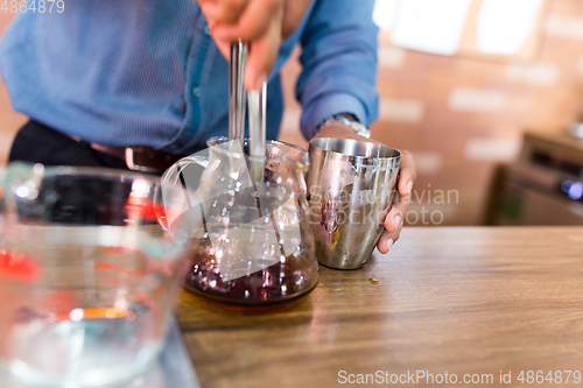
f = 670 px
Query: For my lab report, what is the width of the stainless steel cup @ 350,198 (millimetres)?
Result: 77 mm
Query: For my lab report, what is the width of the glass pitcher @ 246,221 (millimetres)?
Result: 143 mm
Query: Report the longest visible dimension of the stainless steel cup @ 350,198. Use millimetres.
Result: 119 mm
